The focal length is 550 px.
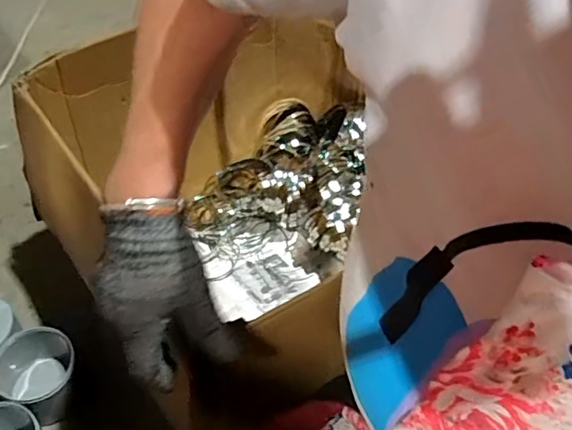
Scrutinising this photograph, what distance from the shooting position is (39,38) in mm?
1358

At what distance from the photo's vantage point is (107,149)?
796 mm

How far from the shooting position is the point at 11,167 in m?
1.05

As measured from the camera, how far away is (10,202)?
99.1 cm

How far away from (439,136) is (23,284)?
83.9 cm

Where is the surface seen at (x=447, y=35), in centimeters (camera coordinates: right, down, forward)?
(4.9, -5.5, 17.6)

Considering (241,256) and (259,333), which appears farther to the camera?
(241,256)

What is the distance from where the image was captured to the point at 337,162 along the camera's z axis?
91.0cm

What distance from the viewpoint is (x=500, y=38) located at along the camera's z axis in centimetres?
16.3

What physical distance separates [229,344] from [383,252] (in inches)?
6.89

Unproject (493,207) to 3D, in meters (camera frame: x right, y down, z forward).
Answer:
(0.064, -0.002, 0.176)

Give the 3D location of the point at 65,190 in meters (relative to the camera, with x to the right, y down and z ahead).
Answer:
(-0.257, -0.029, 0.618)

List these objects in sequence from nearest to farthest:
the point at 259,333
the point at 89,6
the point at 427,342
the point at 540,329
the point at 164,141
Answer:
the point at 540,329 < the point at 427,342 < the point at 164,141 < the point at 259,333 < the point at 89,6

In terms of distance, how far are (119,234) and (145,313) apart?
0.06 meters

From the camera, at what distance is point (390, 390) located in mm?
218

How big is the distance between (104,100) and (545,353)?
72.1cm

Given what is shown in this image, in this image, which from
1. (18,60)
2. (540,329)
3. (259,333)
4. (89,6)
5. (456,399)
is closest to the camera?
(540,329)

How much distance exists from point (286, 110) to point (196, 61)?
2.215ft

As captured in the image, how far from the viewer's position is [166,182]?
36.1 cm

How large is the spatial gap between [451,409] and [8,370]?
0.74 metres

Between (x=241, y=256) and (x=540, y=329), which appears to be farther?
(x=241, y=256)

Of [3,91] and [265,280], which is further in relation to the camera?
[3,91]

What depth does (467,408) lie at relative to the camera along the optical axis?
0.17 metres
